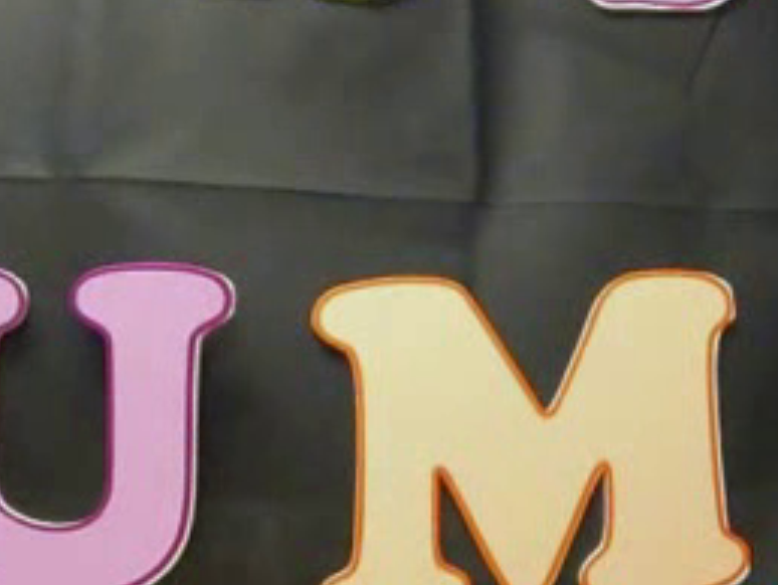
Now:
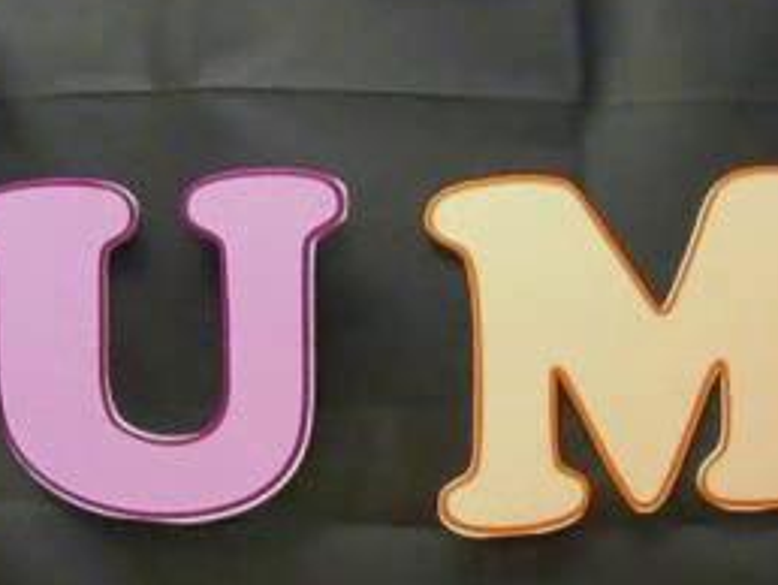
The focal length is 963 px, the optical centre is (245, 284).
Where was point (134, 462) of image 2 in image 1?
[17, 546]
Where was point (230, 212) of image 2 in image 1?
[118, 305]
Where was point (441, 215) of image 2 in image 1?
[328, 314]
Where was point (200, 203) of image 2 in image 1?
[89, 294]
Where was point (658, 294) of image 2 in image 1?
[544, 395]
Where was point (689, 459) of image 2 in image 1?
[571, 557]
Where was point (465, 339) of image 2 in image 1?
[348, 437]
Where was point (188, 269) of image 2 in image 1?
[75, 360]
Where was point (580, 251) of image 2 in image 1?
[467, 353]
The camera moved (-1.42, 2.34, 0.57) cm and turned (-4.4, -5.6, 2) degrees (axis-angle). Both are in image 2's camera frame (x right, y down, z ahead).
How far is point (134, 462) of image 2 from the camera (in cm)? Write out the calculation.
Match in image 1: (17, 546)
Lens distortion: too large to triangulate
Estimated depth: about 75.9 cm
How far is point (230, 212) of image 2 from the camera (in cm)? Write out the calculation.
Match in image 1: (118, 305)
Lens distortion: too large to triangulate
Estimated depth: about 76.0 cm
